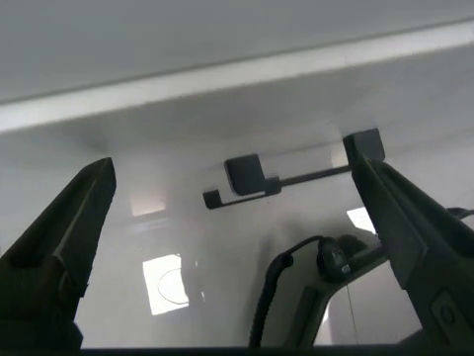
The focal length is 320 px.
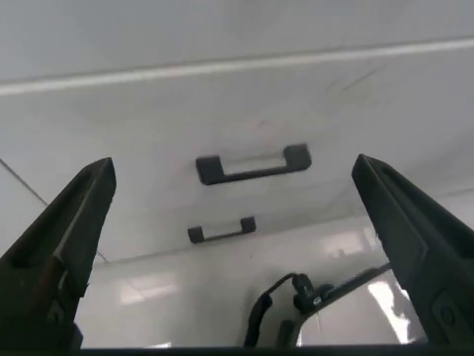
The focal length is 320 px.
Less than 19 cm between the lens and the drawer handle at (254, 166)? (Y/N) N.
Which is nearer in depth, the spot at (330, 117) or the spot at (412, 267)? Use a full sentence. Of the spot at (412, 267) and the spot at (330, 117), the one nearer the lens is the spot at (412, 267).
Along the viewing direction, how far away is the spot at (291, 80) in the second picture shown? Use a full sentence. The picture puts the spot at (291, 80) in the second picture shown at a depth of 25.1 cm.
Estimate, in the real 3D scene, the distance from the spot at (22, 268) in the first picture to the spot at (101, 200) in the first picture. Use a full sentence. distance from the spot at (22, 268) in the first picture to the spot at (101, 200) in the first picture is roughly 4.0 cm
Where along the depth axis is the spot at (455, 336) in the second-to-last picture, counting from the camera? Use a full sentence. The spot at (455, 336) in the second-to-last picture sits 8.0 cm from the camera.
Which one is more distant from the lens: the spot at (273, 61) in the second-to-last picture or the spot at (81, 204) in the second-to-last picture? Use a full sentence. Depth comparison of the spot at (273, 61) in the second-to-last picture and the spot at (81, 204) in the second-to-last picture: the farther is the spot at (273, 61) in the second-to-last picture.
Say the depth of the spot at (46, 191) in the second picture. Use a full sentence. The z-distance from the camera to the spot at (46, 191) in the second picture is 27.4 cm.
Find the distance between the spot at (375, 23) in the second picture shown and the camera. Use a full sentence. The picture puts the spot at (375, 23) in the second picture shown at a depth of 23.0 cm.
